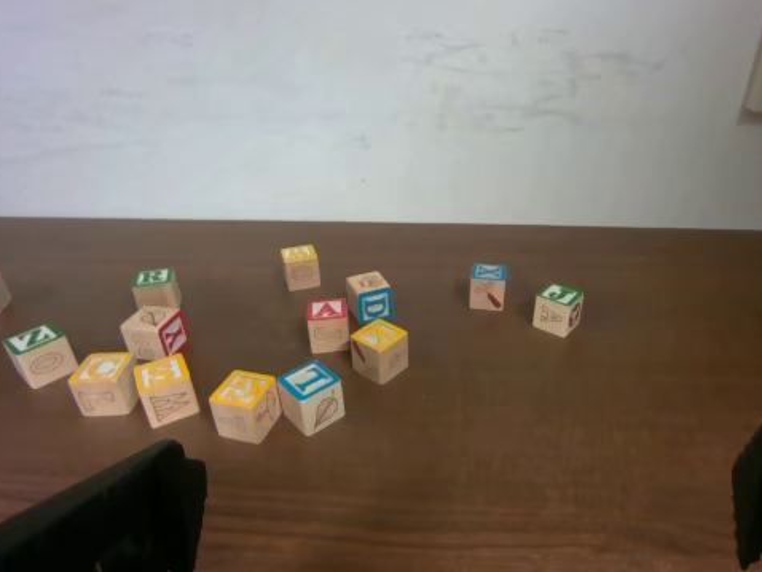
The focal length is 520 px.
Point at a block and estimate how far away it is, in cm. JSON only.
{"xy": [244, 399], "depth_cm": 31.4}
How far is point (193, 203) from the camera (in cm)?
62.6
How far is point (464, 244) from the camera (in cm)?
58.5
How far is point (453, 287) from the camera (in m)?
0.499
